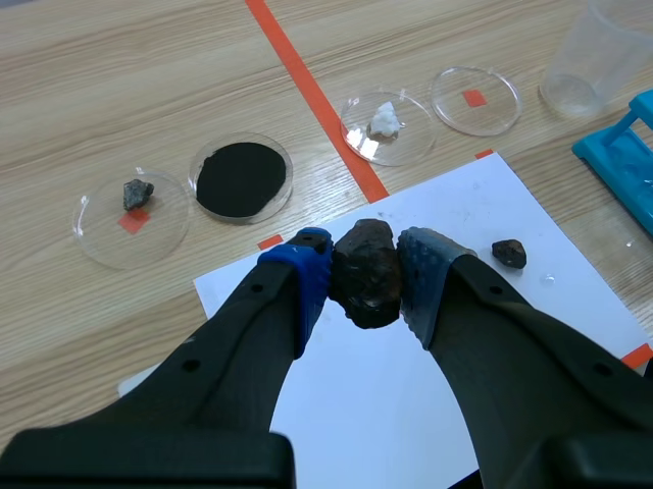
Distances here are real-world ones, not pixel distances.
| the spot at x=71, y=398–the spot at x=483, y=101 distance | 0.440 metres |
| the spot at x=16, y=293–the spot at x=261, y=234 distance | 0.190 metres |
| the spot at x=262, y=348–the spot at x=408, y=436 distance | 0.216 metres |
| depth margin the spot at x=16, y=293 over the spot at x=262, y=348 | 0.206 metres |
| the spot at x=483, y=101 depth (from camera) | 0.407 metres |
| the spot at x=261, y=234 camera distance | 0.331 metres |
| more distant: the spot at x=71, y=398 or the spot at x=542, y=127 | the spot at x=542, y=127 |
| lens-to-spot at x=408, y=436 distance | 0.272 metres |
